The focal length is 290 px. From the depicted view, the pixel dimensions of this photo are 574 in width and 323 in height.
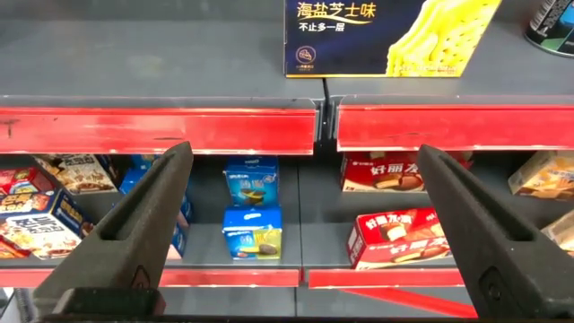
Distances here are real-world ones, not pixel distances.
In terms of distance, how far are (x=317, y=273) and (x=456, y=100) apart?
0.45m

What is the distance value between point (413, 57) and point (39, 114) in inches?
12.96

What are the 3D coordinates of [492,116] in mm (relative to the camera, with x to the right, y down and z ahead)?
(179, -39, 252)

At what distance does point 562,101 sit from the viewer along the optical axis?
25.0 cm

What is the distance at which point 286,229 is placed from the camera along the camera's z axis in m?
0.65

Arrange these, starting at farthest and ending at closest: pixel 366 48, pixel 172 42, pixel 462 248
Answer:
pixel 172 42 → pixel 366 48 → pixel 462 248

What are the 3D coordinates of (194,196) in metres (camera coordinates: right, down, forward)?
(-0.217, 0.083, 0.693)

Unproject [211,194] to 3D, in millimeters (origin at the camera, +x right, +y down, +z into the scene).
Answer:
(-178, 79, 696)

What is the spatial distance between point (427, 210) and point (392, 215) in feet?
0.22

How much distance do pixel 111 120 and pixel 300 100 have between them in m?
0.17

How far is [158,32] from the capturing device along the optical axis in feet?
1.08

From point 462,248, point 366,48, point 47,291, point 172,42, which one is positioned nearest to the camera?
point 47,291

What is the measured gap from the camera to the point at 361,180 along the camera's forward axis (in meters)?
0.67

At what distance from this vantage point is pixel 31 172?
2.025ft

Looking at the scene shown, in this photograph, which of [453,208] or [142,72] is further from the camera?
[142,72]

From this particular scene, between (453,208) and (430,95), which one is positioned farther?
(430,95)

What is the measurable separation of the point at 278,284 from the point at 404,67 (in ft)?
1.67

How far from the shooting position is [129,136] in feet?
0.86

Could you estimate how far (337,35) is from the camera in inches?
9.45

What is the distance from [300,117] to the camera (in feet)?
0.83

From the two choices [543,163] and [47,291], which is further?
[543,163]

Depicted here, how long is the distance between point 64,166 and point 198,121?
54.9cm

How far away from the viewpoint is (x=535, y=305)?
6.4cm
